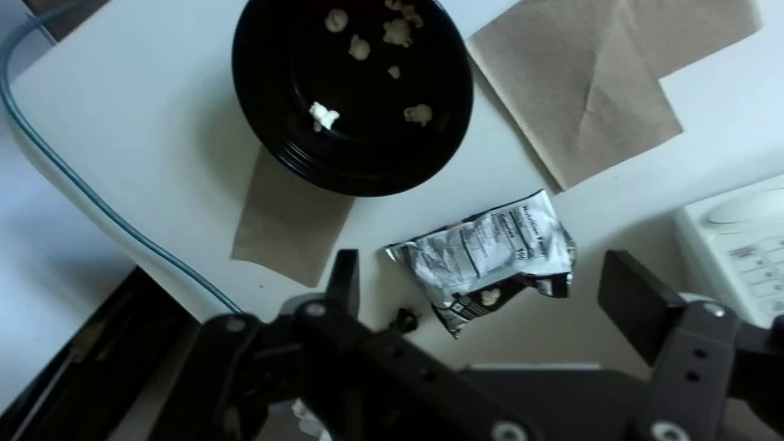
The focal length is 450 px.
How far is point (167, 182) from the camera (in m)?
0.494
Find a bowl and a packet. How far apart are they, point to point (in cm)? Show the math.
Bowl: at (361, 92), depth ≈ 38.6 cm
Packet: at (490, 248), depth ≈ 41.9 cm
Difference across the image ≈ 18.0 cm
Depth difference = 41.9 - 38.6 = 3.3 cm
Total distance = √(difference across the image² + depth difference²) = √(18.0² + 3.3²) = 18.3 cm
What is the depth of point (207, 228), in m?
0.527
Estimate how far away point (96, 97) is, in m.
0.442
